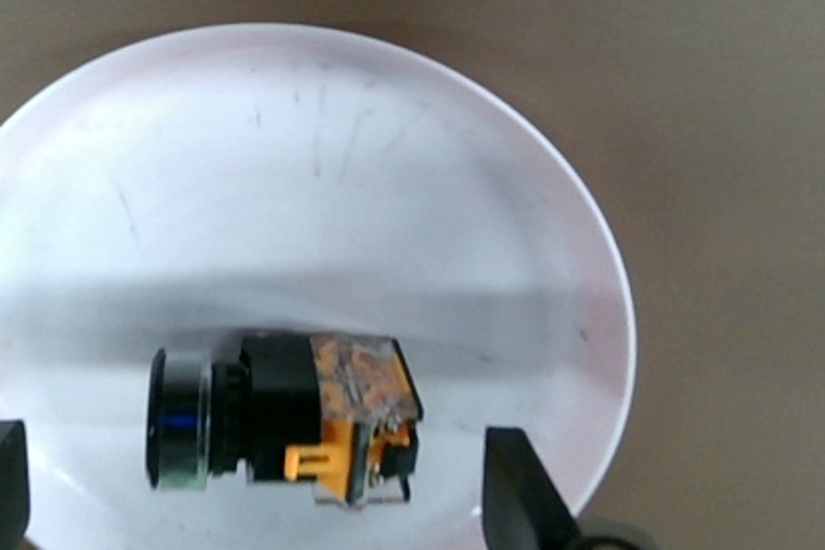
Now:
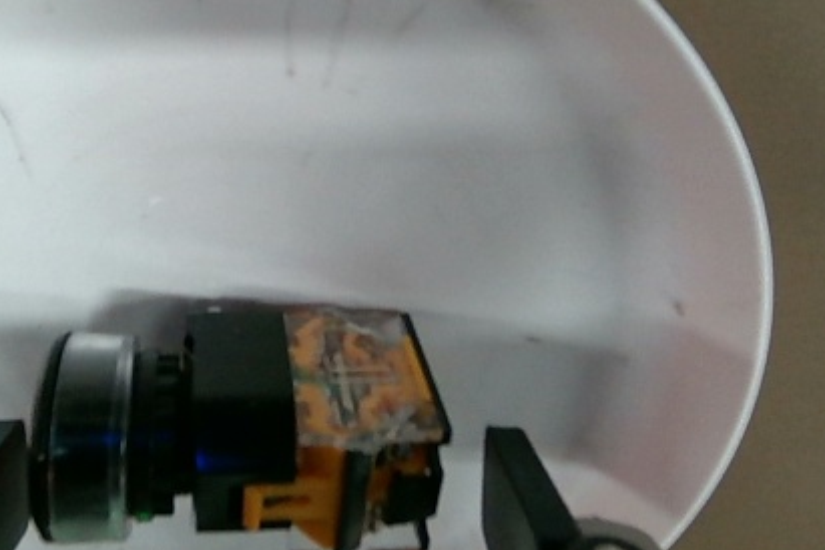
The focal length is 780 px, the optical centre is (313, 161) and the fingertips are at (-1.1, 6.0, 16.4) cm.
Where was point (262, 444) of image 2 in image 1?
[298, 422]
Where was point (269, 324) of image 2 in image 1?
[301, 344]
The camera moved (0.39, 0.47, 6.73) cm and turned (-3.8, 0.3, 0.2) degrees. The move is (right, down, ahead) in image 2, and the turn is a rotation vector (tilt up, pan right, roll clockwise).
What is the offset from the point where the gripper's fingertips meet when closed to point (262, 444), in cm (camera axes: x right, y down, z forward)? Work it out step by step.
Same point in image 1: (298, 422)
Lens distortion: small
Corrected for the turn = (298, 422) rotated by (3.8, -0.3, -0.2) degrees = (295, 366)
Parallax in y = 366 - 444 = -78 px
Pixels from centre = 366 - 161 = 205 px
Depth = (focal length * move down - pixels from centre * move ahead) / parallax = (780 * 0.47 - 205 * 6.73) / (-78) = (366.6 - 1379.65) / (-78) = -1013.05 / (-78) = 13.0 cm
Right of the camera = (x - centre x) * depth / focal length = (262 - 313) * 13.0 / 780 = -0.8 cm
Down from the camera = (y - centre y) * depth / focal length = (444 - 161) * 13.0 / 780 = 4.7 cm
Offset = (right, down, depth) - fingertips = (-0.8, 4.7, 13.0) - (-1.1, 6.0, 16.4) = (0.3, -1.3, -3.4) cm
If I closed now, would that point be between the fingertips? maybe
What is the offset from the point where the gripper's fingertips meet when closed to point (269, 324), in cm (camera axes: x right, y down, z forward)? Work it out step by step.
Same point in image 1: (301, 344)
Lens distortion: small
Corrected for the turn = (301, 344) rotated by (3.8, -0.3, -0.2) degrees = (298, 290)
Parallax in y = 290 - 324 = -34 px
Pixels from centre = 290 - 161 = 129 px
Depth = (focal length * move down - pixels from centre * move ahead) / parallax = (780 * 0.47 - 129 * 6.73) / (-34) = (366.6 - 868.17) / (-34) = -501.57 / (-34) = 14.8 cm
Right of the camera = (x - centre x) * depth / focal length = (269 - 313) * 14.8 / 780 = -0.8 cm
Down from the camera = (y - centre y) * depth / focal length = (324 - 161) * 14.8 / 780 = 3.1 cm
Offset = (right, down, depth) - fingertips = (-0.8, 3.1, 14.8) - (-1.1, 6.0, 16.4) = (0.3, -2.9, -1.6) cm
If I closed now, would that point be between the fingertips? no
